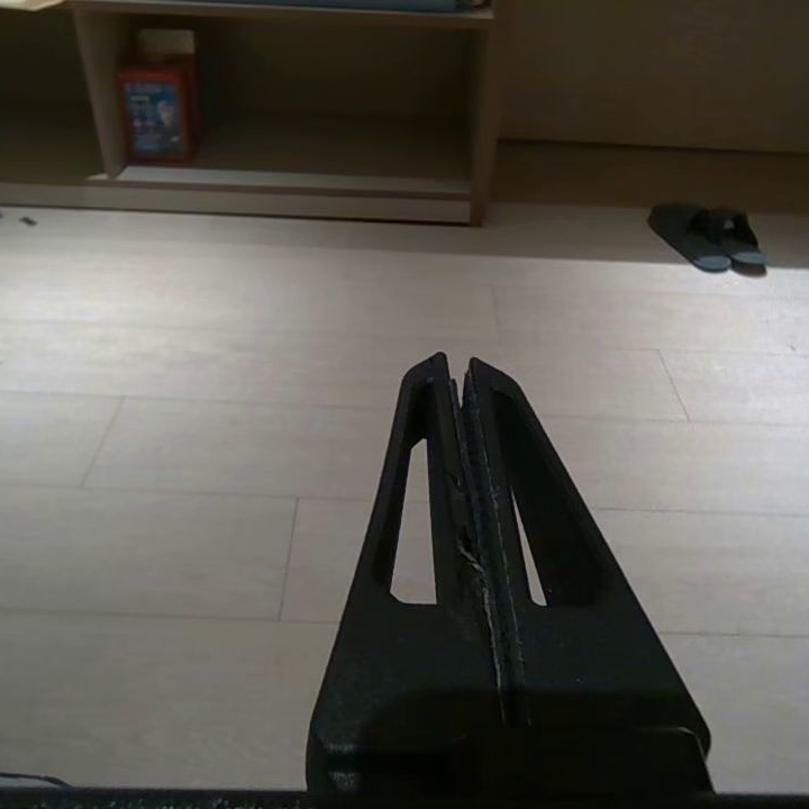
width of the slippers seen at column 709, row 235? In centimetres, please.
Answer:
Approximately 22.2 centimetres.
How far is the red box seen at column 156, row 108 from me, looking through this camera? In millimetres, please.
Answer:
Approximately 1576 millimetres.
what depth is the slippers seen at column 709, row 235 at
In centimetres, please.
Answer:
I'd say 160.5 centimetres.
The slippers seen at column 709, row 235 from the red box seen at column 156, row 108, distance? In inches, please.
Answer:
49.1 inches
